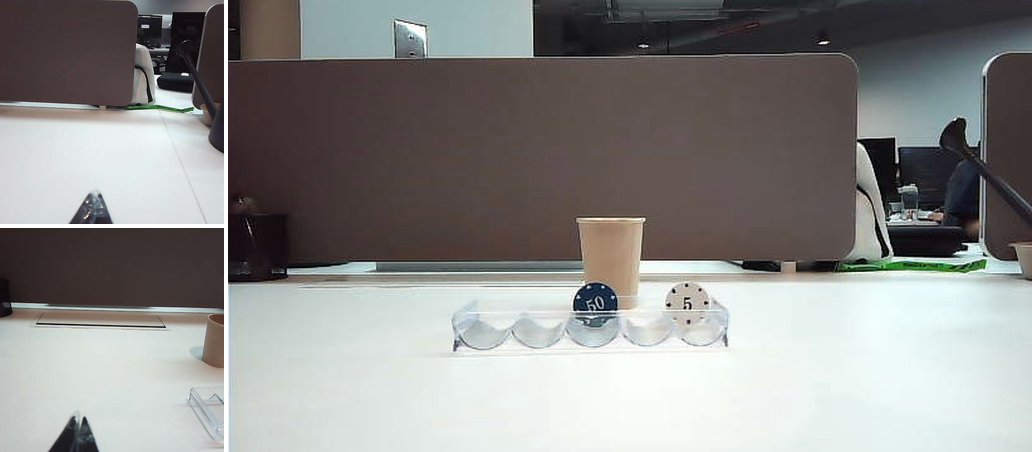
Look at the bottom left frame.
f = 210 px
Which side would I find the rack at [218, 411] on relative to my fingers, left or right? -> right
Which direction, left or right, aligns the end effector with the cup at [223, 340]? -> right
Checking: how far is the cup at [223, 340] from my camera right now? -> approximately 39.2 cm
